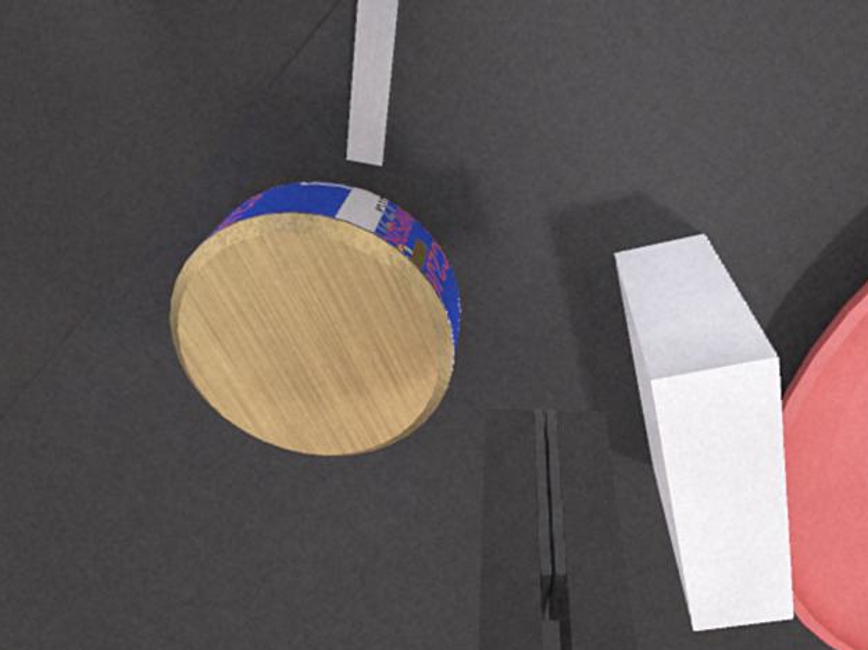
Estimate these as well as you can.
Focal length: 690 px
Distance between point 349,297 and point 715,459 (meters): 0.11
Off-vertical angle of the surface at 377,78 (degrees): 90
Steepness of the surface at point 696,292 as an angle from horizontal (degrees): 90
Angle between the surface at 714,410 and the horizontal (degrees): 0
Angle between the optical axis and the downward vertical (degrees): 31
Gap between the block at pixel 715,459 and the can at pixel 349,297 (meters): 0.05
